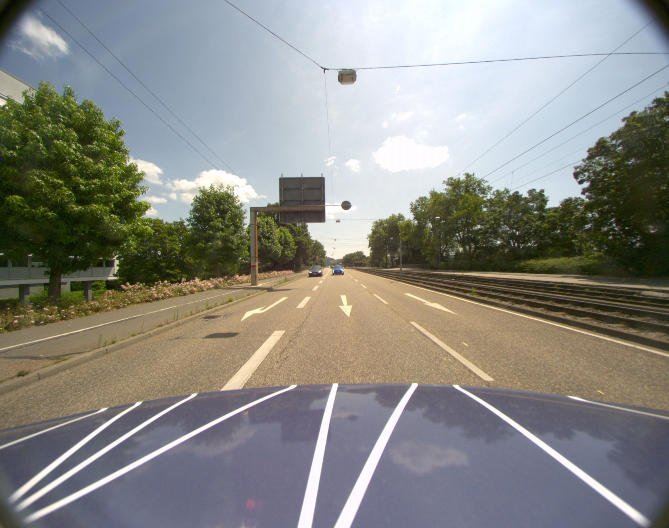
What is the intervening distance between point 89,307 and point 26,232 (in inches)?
108

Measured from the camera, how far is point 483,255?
36.4m

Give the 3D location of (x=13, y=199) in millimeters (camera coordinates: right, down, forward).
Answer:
(-8768, -1814, 6397)

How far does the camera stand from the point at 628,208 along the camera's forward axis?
15.3 metres

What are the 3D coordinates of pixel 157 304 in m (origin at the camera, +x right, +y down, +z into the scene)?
(-7.70, 1.64, 10.16)

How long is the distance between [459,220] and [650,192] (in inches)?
1135

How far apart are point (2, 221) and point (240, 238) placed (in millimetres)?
12713

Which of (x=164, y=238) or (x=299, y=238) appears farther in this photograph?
(x=299, y=238)

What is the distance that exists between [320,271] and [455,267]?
26.7 m

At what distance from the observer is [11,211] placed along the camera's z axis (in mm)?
6030

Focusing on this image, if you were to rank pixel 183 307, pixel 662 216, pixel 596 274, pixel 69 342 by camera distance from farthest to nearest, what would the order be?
1. pixel 596 274
2. pixel 662 216
3. pixel 183 307
4. pixel 69 342

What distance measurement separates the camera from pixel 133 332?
5.88m

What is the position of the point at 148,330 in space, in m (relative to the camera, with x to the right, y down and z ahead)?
(-4.84, 1.66, 6.07)

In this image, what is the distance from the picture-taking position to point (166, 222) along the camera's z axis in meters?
33.9

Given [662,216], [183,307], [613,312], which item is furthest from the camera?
[662,216]

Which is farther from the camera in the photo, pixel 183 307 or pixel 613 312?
pixel 183 307

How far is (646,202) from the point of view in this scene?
1539 cm

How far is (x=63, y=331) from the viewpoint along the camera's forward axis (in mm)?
6106

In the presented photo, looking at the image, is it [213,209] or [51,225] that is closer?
[51,225]

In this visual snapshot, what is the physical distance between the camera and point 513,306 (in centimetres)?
854

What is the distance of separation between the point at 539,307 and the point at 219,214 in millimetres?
19801

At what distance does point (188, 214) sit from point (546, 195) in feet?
145

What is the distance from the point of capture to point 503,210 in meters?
34.1
